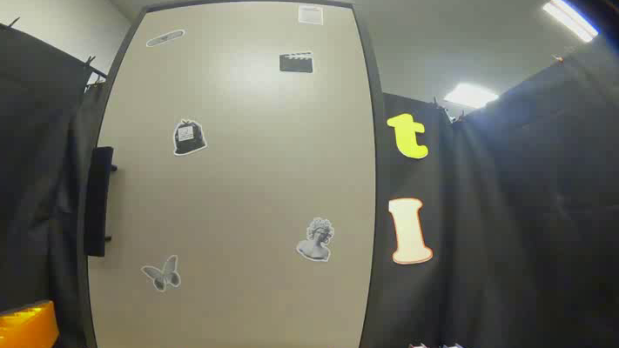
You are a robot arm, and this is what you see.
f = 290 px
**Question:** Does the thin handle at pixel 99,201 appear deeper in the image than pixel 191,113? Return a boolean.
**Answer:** False

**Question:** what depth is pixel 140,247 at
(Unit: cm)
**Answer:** Around 27.2 cm.

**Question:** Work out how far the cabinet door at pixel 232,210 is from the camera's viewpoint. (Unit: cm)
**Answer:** The camera is 29.5 cm from the cabinet door at pixel 232,210.

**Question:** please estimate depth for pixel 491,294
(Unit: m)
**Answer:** 0.731 m.

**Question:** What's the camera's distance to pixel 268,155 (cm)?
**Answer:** About 31.3 cm from the camera.

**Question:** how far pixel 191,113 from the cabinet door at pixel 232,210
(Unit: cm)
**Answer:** roughly 14.8 cm

